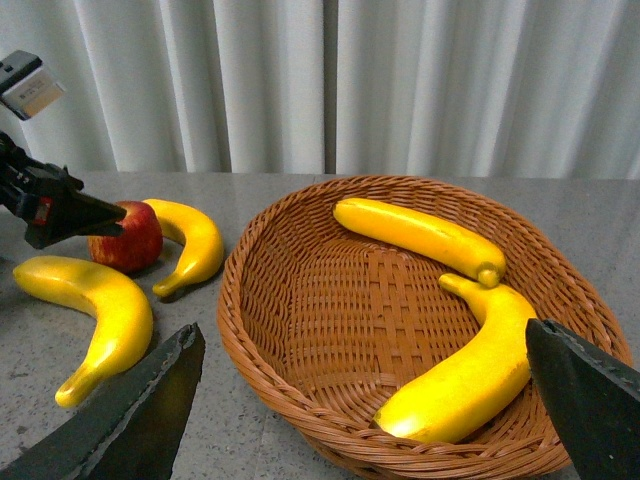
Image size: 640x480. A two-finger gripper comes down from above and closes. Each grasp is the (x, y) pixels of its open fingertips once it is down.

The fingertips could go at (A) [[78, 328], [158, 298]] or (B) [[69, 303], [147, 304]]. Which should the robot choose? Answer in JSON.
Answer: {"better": "A", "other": "too_narrow"}

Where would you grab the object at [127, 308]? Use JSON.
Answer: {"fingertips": [[72, 324], [150, 293]]}

